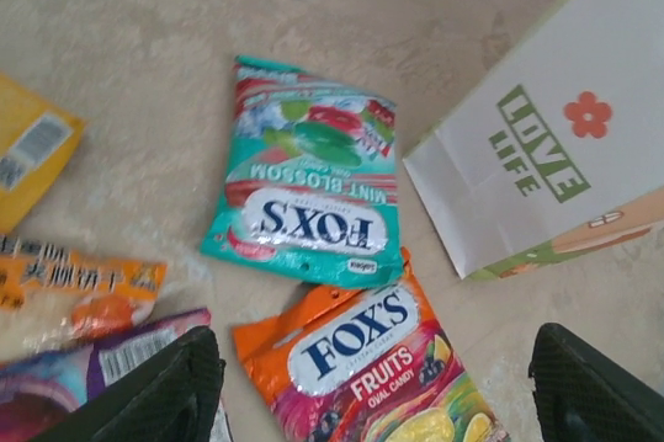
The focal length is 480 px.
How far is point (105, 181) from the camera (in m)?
0.29
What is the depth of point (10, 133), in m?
0.27
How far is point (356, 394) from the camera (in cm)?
28.8
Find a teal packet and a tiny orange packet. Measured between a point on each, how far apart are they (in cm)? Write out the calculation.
Teal packet: pixel (307, 201), depth ≈ 30.7 cm
Tiny orange packet: pixel (372, 398), depth ≈ 29.0 cm
Gap in the image plane ≈ 12.6 cm
Depth gap = 30.7 − 29.0 = 1.7 cm
Total distance = √(gap in the image plane² + depth gap²) = √(12.6² + 1.7²) = 12.7 cm
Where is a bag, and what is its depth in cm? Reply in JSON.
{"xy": [619, 127], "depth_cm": 24.7}
